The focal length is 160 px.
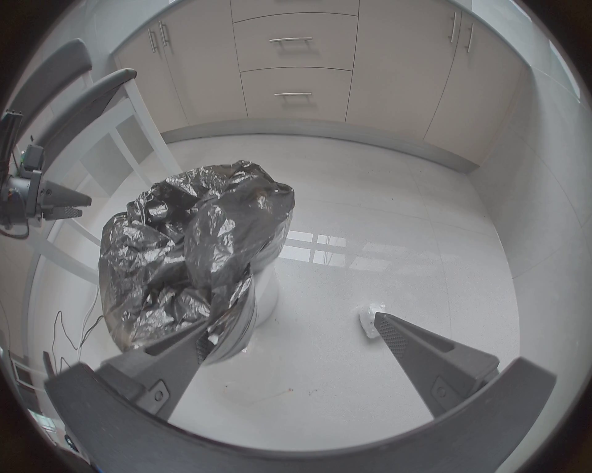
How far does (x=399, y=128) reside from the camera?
1.770 feet

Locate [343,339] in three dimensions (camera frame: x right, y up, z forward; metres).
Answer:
(0.099, -0.214, 0.293)

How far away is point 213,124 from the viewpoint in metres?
0.708

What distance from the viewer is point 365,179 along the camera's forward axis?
1.821 feet

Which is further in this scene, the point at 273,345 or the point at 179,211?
the point at 273,345

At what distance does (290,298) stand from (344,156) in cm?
61.3

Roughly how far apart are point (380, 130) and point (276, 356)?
907mm

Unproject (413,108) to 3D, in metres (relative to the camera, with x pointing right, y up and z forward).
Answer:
(0.484, 0.527, 0.445)

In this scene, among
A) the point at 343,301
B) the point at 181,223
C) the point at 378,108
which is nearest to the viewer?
the point at 181,223

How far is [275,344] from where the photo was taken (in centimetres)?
29.0

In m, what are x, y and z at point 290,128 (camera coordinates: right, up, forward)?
(-0.030, 0.551, 0.713)

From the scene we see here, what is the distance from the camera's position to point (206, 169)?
0.197 m

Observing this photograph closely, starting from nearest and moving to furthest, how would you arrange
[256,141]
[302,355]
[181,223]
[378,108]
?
[181,223] < [302,355] < [378,108] < [256,141]

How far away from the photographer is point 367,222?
451 millimetres

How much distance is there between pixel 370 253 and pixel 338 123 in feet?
2.040

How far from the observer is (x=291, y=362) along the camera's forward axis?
271 mm

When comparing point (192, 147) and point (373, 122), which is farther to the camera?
point (192, 147)

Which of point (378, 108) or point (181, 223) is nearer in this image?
point (181, 223)

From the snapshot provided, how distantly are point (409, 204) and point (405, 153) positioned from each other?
1.332 feet

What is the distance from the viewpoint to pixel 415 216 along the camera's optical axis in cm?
46.1

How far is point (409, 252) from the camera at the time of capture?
0.396 meters

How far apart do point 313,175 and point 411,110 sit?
1.707 feet

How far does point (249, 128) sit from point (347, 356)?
101.8 centimetres
